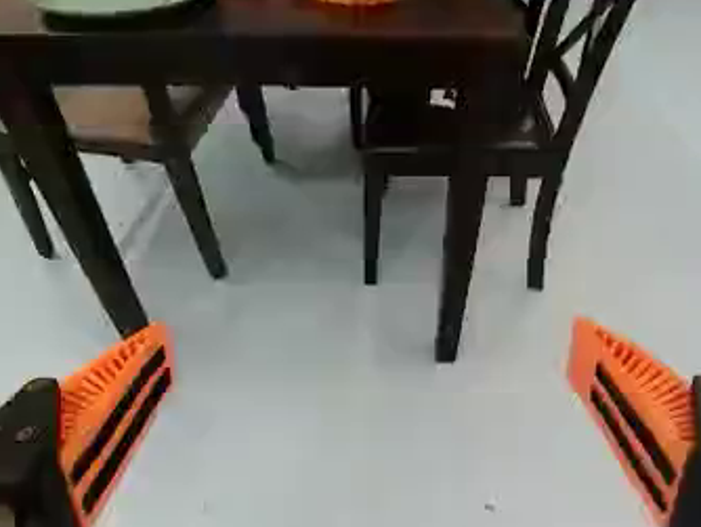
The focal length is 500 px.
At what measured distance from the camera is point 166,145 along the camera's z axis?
3.312 feet

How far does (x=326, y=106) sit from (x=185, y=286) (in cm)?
97.0

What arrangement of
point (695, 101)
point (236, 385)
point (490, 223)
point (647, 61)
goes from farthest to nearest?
1. point (647, 61)
2. point (695, 101)
3. point (490, 223)
4. point (236, 385)

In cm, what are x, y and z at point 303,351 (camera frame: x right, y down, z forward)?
(-10.4, 19.4, 114.2)

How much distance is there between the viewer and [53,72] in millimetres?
673

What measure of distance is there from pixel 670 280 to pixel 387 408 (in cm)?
80.1

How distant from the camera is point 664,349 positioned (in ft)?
3.652

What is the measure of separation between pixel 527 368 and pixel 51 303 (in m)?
1.110

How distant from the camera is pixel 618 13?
774mm

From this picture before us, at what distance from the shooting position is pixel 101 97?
112.6cm

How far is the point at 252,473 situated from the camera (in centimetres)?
96.9

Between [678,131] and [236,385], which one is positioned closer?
[236,385]

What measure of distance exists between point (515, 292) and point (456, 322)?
297mm

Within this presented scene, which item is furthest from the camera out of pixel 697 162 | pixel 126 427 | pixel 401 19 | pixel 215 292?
pixel 697 162

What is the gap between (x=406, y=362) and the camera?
3.654 feet

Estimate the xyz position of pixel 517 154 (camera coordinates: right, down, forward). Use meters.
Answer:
(0.328, -0.213, 0.965)

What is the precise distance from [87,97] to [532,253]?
107.3cm

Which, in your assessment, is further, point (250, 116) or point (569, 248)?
point (250, 116)

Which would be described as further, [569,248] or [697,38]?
[697,38]

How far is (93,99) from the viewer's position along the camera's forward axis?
1121 millimetres

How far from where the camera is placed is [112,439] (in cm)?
14.7

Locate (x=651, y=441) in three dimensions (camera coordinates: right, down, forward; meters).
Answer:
(0.078, 0.046, 0.132)

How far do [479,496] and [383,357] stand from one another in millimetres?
324
